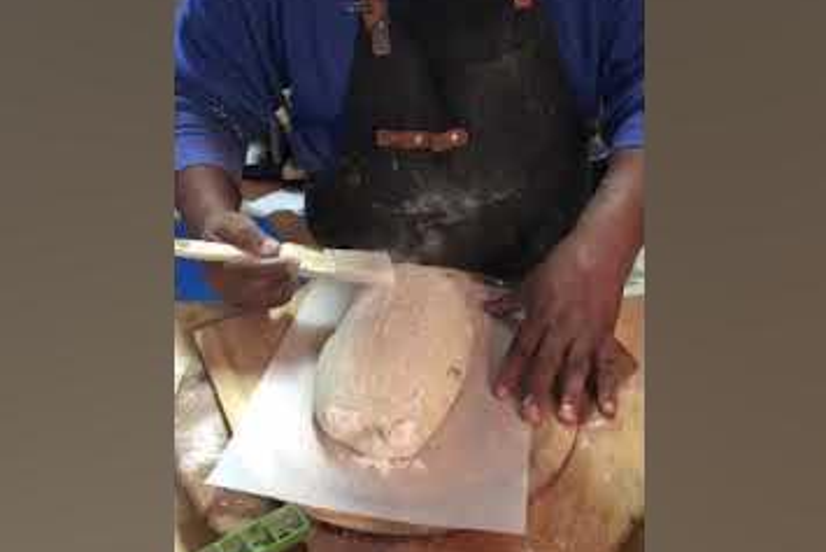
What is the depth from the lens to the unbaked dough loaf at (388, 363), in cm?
76.2
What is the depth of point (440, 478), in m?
0.726
